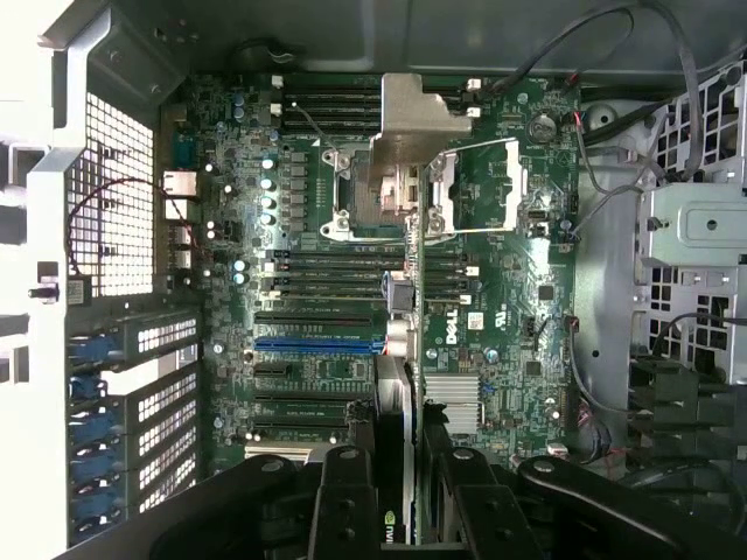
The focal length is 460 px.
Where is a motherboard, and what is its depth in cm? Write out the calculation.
Pixel: (339, 259)
Opposite edges: (183, 273), (572, 273)
Span in the image = 572 - 183 = 389 px
Physical span ≈ 29.6 cm
Distance from the camera = focal length * physical span / span in the image = 460 * 29.6 / 389 = 35.0 cm
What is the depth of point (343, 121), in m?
0.349
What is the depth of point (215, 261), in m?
0.352
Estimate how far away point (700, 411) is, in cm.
28.0
